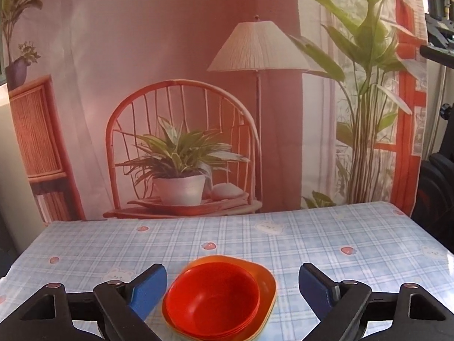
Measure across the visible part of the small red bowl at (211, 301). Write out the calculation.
True size ≈ 12.1 cm
Edges: (166, 311), (259, 289)
Size in the image = √((259 − 166)² + (311 − 289)²) = 96 px
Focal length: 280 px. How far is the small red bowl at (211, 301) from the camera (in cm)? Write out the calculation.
Depth = focal length × true size / size in the image = 280 × 12.1 / 96 = 35.3 cm
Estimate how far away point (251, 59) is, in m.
0.594
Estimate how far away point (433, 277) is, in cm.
38.8
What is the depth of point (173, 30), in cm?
55.8
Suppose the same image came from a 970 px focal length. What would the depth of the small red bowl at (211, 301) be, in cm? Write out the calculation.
Depth = focal length × true size / size in the image = 970 × 12.1 / 96 = 122.3 cm
